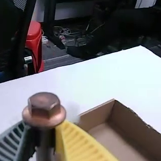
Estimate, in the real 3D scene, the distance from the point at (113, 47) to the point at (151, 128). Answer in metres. around 1.793 m
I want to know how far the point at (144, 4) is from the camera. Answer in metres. around 2.384 m
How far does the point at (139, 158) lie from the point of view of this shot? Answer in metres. around 0.452 m
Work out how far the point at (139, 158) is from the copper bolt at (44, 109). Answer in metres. around 0.385 m
